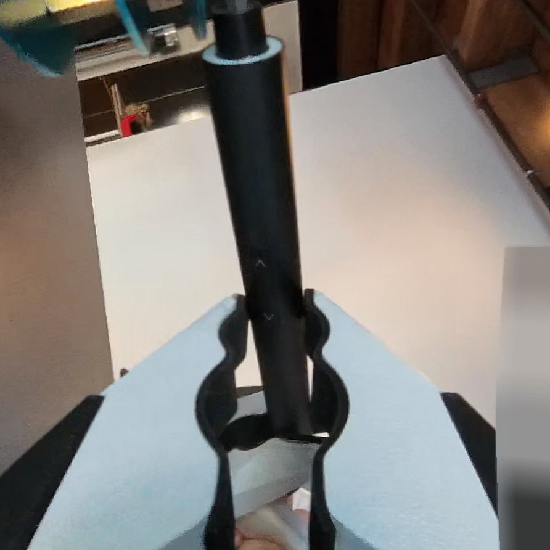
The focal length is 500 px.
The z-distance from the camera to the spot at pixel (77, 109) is 329 millimetres.
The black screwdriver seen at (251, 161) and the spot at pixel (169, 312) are 2510 millimetres apart.
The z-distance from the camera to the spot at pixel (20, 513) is 69 millimetres.
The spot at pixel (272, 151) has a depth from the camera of 108 millimetres.
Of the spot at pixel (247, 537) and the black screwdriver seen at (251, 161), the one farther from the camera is the spot at pixel (247, 537).
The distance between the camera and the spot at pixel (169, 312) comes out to 2550 millimetres.
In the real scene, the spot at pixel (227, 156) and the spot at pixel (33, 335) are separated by 96 millimetres, point to point.
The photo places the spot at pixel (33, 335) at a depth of 160 millimetres.
